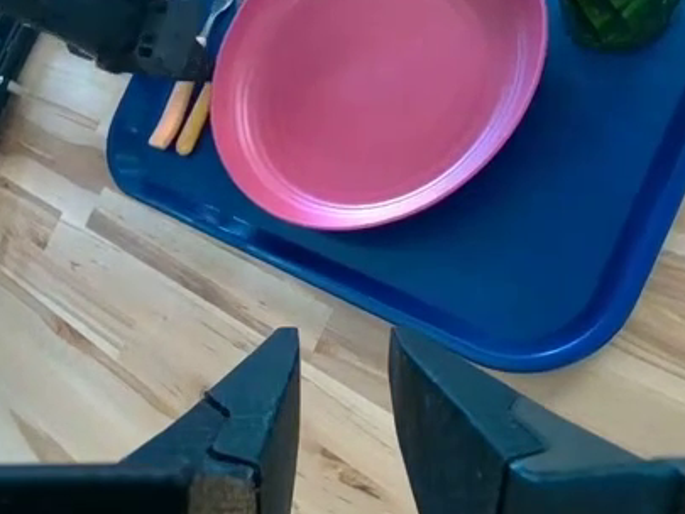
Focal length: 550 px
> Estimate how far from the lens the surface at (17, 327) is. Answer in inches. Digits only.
20.9
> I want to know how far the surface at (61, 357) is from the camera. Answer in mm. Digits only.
499
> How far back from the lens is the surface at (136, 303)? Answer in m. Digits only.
0.477
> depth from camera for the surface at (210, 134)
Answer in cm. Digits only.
48.1
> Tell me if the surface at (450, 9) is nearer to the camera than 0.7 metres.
Yes.
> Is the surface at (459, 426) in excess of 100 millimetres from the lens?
No.
